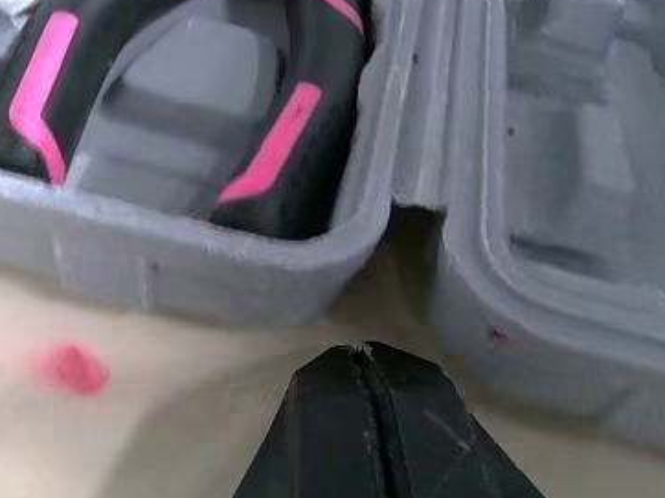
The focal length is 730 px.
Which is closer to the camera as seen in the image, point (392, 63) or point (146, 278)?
point (146, 278)

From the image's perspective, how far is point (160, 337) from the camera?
0.10m

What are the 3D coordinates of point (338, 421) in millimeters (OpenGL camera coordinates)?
(1, -18, -75)

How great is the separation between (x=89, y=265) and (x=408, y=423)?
4.5 cm

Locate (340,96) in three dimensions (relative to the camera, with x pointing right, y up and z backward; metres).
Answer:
(0.001, 0.023, -0.111)

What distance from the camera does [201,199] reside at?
0.11 meters

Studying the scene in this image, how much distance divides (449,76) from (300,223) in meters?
0.04

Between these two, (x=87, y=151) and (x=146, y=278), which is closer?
(x=146, y=278)

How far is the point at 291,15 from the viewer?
0.434 feet

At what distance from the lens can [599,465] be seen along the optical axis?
0.10 m

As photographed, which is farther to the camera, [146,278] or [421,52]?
[421,52]

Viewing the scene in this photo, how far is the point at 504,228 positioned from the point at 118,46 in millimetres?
70

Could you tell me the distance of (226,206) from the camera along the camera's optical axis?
0.09 m

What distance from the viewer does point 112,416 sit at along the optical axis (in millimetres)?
95

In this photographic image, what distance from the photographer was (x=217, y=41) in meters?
0.13

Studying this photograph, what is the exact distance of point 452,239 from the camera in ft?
0.30

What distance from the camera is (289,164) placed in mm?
98

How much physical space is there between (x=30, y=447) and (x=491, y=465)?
0.191 ft

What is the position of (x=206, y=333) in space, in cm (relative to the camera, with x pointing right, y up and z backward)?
(-1.8, -1.3, -10.6)

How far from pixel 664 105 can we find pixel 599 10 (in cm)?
2.4

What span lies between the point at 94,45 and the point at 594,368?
0.279 feet
